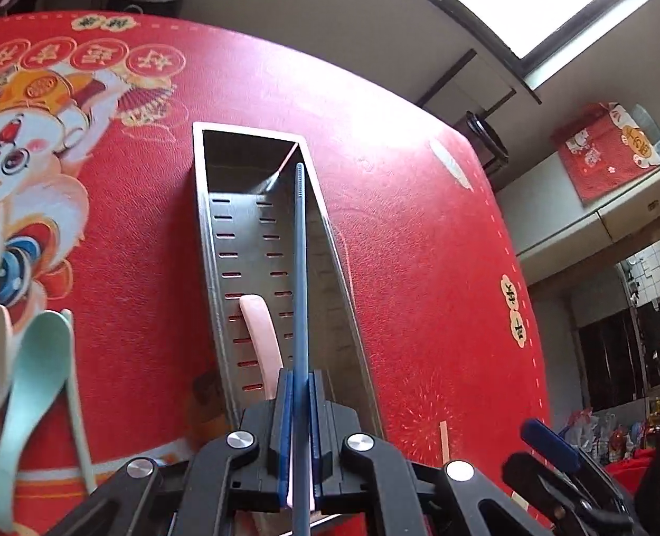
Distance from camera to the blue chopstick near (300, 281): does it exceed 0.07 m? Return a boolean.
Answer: true
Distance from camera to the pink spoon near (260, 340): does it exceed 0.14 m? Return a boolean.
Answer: true
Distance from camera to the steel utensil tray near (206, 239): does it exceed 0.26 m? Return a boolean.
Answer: false
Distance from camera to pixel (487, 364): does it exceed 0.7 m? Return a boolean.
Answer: false
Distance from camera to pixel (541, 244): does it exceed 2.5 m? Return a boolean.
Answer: false
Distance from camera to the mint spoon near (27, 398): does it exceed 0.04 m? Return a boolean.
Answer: true
